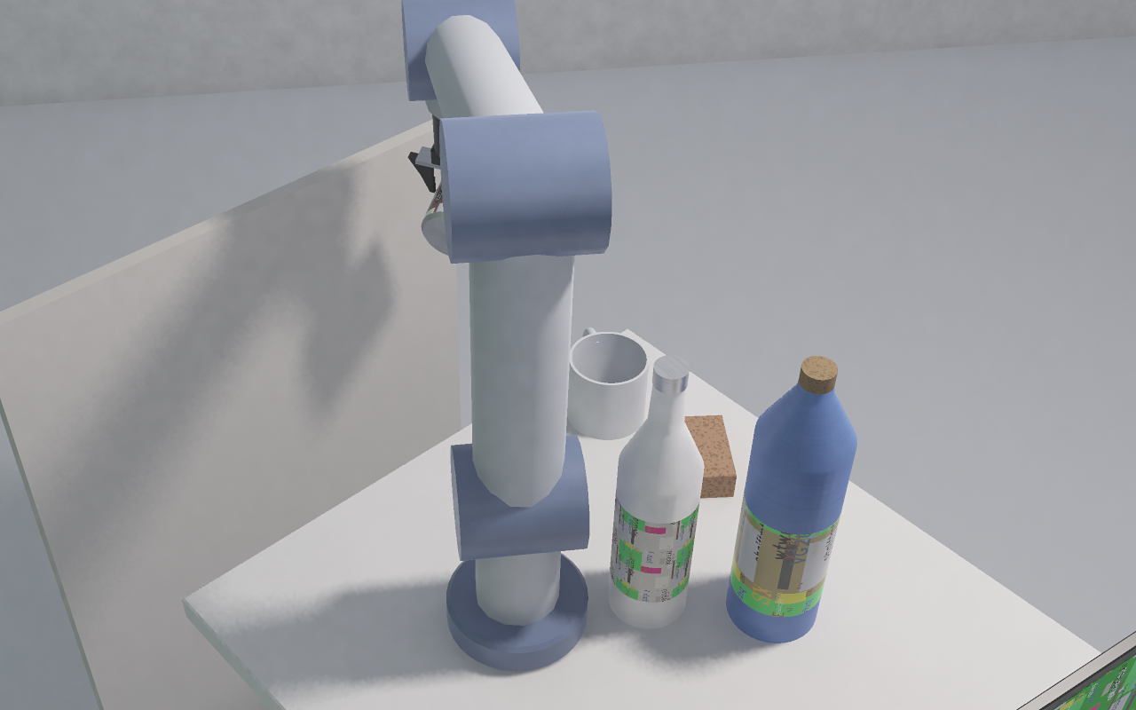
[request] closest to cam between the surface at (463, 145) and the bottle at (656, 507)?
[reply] The surface at (463, 145).
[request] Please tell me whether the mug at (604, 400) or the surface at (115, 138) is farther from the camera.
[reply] The surface at (115, 138).
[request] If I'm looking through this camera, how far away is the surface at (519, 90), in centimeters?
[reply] 110 cm.
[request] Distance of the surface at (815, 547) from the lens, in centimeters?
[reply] 122 cm.
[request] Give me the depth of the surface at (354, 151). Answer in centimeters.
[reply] 339 cm.
